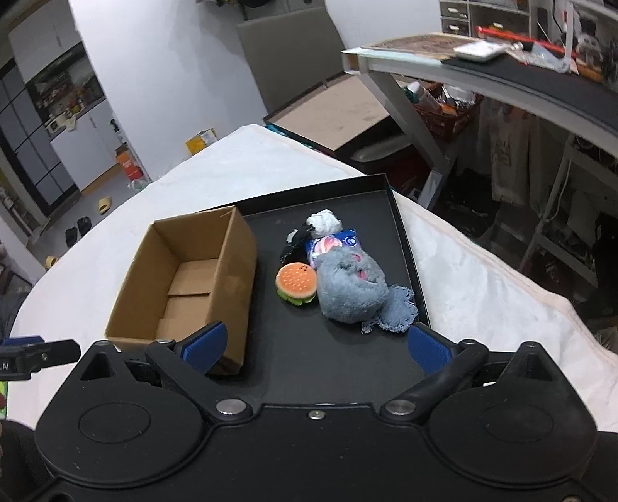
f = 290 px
Going straight from the black tray @ column 373, row 222 to the grey plush @ column 349, row 290 covers 16 cm.
The distance between the lens and the grey plush @ column 349, row 290 is 28 cm.
From where the picture was taken, pixel column 449, row 64 is about 25 cm away.
The depth of the burger toy @ column 296, row 283 is 34 cm.
